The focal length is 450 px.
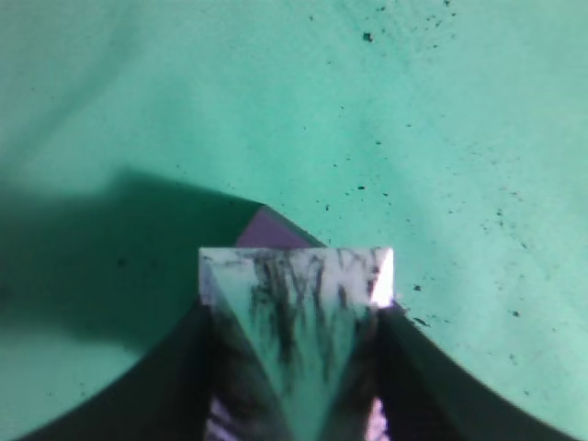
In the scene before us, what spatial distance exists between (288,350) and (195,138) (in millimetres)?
146

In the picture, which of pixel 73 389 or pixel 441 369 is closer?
pixel 441 369

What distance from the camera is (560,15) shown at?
0.232m

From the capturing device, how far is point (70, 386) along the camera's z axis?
226 millimetres

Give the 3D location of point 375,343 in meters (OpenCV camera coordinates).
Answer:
(0.019, 0.034, 0.110)

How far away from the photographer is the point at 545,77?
23.0 centimetres

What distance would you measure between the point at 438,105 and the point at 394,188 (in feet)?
0.157

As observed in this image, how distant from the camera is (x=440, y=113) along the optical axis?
229 millimetres

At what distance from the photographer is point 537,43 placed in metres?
0.231

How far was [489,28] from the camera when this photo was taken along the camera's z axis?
9.09 inches

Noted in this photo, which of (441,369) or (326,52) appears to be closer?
(441,369)

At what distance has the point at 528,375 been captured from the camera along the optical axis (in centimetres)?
22.7

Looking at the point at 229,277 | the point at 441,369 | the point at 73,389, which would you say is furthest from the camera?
the point at 73,389

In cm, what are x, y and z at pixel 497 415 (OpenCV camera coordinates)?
(3.1, 3.3, 7.0)

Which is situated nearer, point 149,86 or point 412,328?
point 412,328

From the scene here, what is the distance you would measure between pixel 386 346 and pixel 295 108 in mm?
146

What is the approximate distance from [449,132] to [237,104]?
0.108 metres

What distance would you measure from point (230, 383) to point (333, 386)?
0.99 inches

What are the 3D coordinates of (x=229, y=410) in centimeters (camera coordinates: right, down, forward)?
(-1.7, 5.1, 11.2)

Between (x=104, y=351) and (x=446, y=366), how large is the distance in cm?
19.1

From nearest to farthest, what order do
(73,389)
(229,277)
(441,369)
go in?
(441,369)
(229,277)
(73,389)

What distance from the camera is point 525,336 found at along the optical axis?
0.746 feet

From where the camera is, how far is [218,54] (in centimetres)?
22.9
